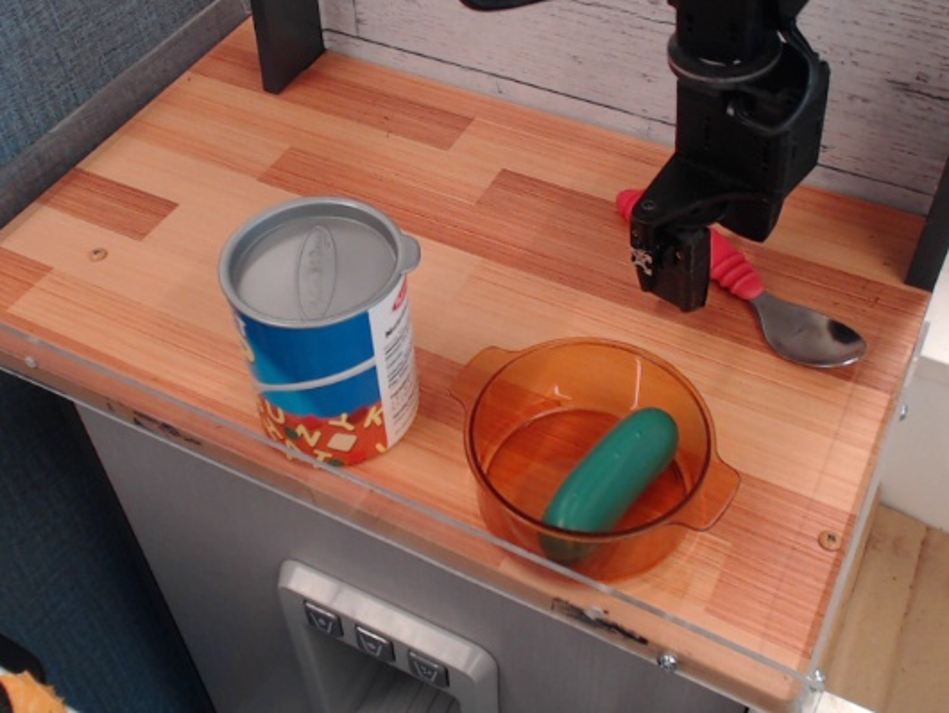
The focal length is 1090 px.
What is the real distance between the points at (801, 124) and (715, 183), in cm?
3.9
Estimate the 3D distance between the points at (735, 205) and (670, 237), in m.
0.07
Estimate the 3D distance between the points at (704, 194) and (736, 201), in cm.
7.5
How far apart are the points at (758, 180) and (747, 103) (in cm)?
3.3
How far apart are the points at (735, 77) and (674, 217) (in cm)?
5.9
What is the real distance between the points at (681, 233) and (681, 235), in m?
0.001
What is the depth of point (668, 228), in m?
0.41
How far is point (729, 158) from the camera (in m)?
0.40
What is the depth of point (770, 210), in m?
0.46
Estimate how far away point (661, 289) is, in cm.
45.1
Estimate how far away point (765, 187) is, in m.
0.40
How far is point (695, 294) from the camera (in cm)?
43.2
